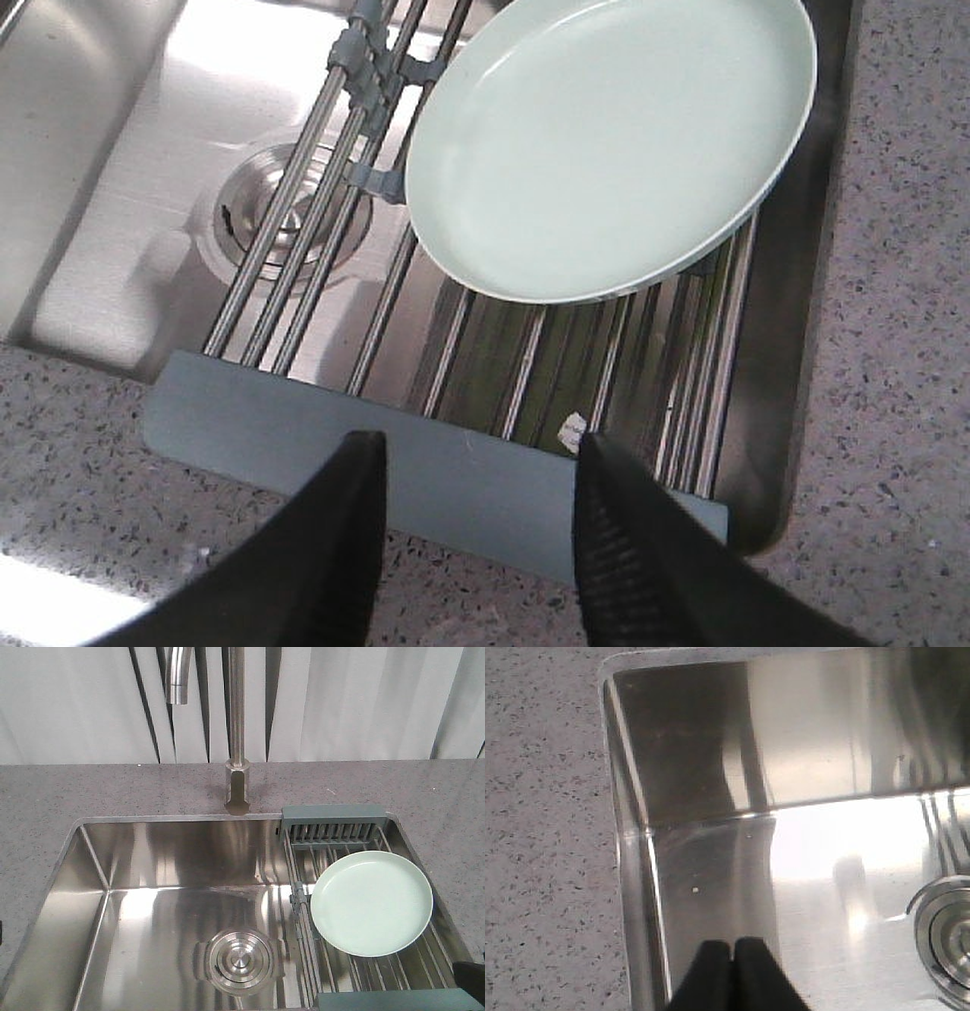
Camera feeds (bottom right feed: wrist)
Has the counter at column 486, row 811 got more than 9 inches of space between it and the camera?
(A) No (B) Yes
B

At what distance from the camera does the spot at pixel column 702, row 920 appear?
(A) 9.7 inches (B) 19.7 inches (C) 39.9 inches (D) 80.8 inches
B

In this picture, how far from the camera is the spot at pixel column 707, row 698?
(A) 34.9 inches (B) 11.5 inches (C) 16.6 inches (D) 24.1 inches
C

What's the distance from my viewpoint to the spot at pixel column 943, row 966?
(A) 37.3 inches (B) 19.2 inches (C) 72.7 inches (D) 9.9 inches
B

please estimate depth for the spot at pixel column 929, row 908
(A) 5.0 inches (B) 10.0 inches (C) 19.8 inches
C

What's the camera's distance to the spot at pixel column 686, row 900?
(A) 9.2 inches (B) 19.9 inches
B

What distance is the spot at pixel column 717, row 726 from the camera at?
(A) 29.8 inches (B) 83.1 inches (C) 17.9 inches (D) 49.8 inches
C

